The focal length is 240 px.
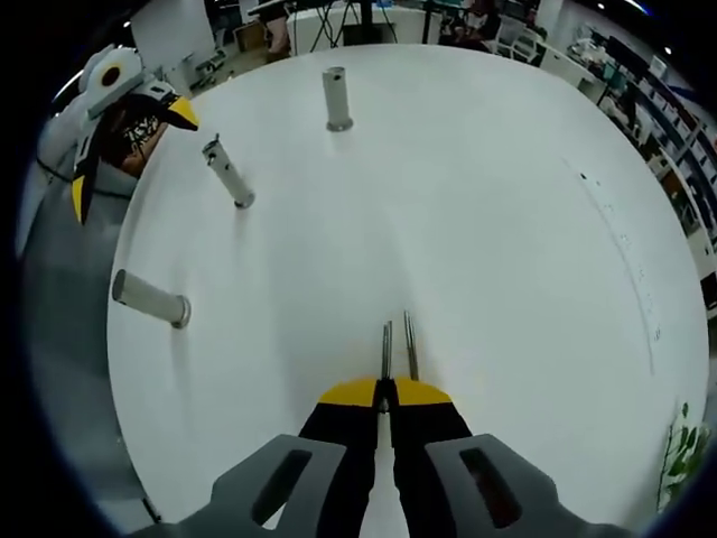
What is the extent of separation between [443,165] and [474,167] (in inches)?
1.16

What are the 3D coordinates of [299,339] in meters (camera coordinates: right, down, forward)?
(-0.042, 0.037, 0.130)

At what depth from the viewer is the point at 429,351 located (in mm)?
127

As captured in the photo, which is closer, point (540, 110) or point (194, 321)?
point (194, 321)

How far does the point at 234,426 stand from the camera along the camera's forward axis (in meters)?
0.11

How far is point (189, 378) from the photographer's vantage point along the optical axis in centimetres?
11.8

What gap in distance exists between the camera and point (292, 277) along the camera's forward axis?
0.472 feet

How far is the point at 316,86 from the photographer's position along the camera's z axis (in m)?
0.24

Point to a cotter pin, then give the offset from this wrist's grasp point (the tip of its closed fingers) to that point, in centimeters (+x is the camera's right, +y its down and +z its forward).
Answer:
(411, 350), offset (1.8, -2.0, 0.2)

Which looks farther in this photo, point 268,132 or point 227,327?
point 268,132

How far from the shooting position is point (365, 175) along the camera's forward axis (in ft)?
0.57

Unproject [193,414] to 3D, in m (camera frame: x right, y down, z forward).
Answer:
(-0.124, 0.096, 0.108)

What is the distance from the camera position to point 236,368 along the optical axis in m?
0.12

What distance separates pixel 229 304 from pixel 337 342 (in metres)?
0.08

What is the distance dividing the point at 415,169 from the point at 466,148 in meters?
0.07

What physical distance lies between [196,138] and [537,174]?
0.42m

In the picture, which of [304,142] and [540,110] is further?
[540,110]

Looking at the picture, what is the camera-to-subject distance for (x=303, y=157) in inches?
7.25
